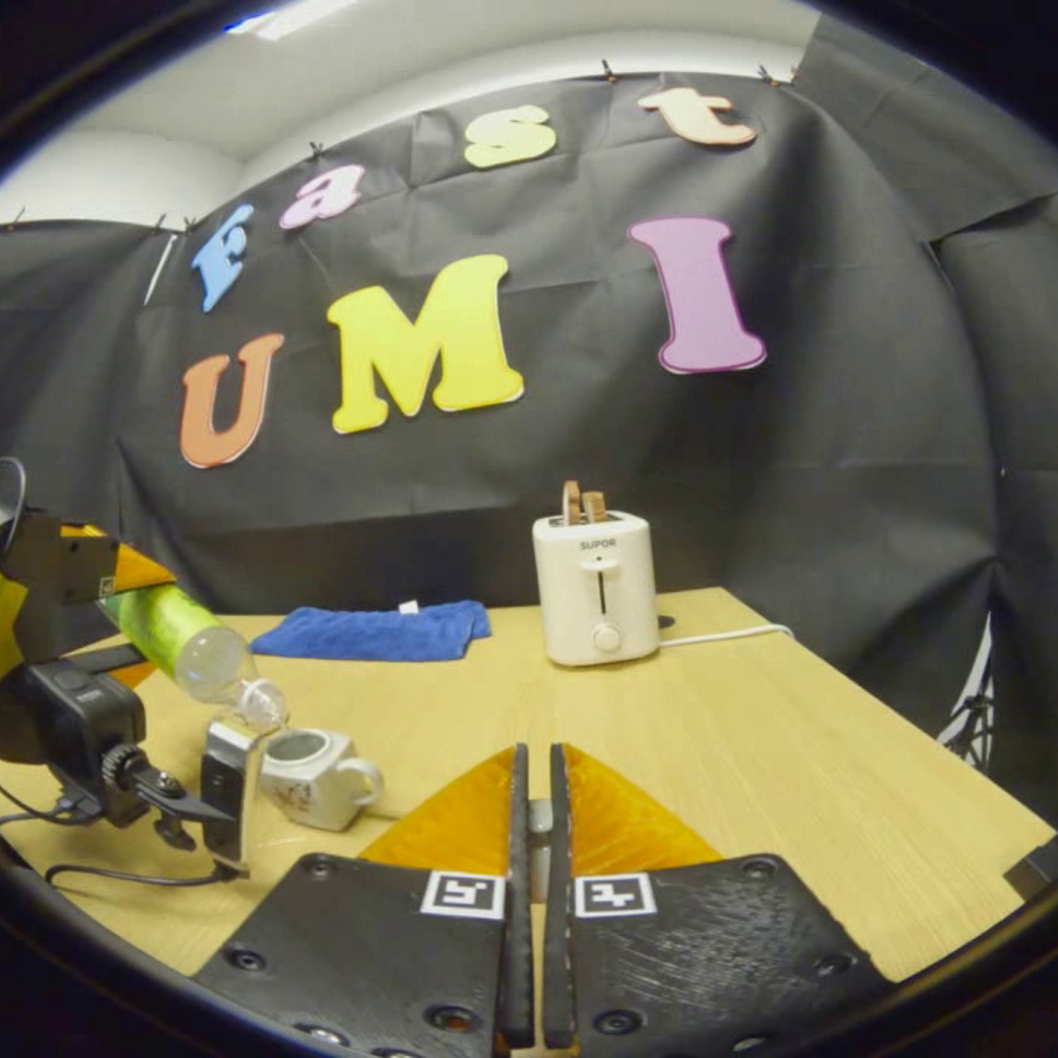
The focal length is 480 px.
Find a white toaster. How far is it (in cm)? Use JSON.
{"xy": [591, 553], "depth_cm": 47.9}
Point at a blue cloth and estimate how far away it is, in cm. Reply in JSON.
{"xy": [316, 634], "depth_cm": 66.0}
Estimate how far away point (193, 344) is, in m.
0.867
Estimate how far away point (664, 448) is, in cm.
66.7
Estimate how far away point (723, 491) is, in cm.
67.1
